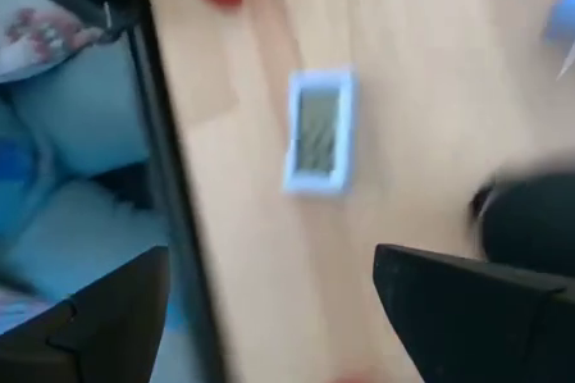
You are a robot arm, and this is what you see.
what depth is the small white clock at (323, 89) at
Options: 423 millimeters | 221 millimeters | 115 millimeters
221 millimeters
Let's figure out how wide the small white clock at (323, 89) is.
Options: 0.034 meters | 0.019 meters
0.034 meters
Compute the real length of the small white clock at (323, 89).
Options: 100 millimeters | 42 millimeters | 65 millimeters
65 millimeters
